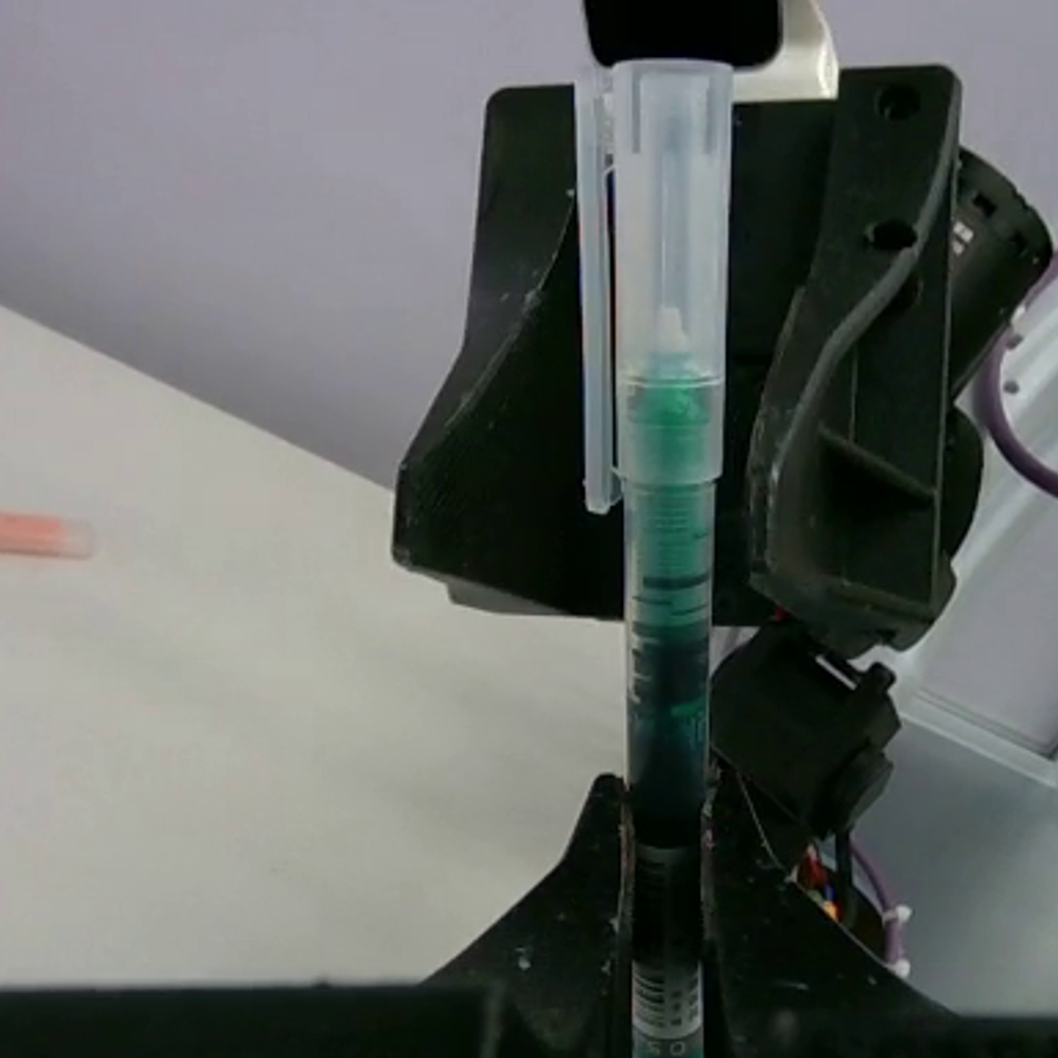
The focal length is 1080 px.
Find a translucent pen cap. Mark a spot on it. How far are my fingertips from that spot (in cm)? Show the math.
Where the fingertips would meet: pixel (667, 799), depth ≈ 14.9 cm
Translucent pen cap: pixel (669, 103), depth ≈ 9.5 cm
Forward = object depth - fingertip depth = 9.5 - 14.9 = -5.4 cm
Right of the fingertips ≈ 0.1 cm
Down from the fingertips ≈ -6.9 cm
Distance = √(forward² + right² + down²) = √((-5.4)² + 0.1² + (-6.9)²) = 8.8 cm
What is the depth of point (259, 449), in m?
0.729
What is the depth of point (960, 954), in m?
0.599
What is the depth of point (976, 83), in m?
0.632
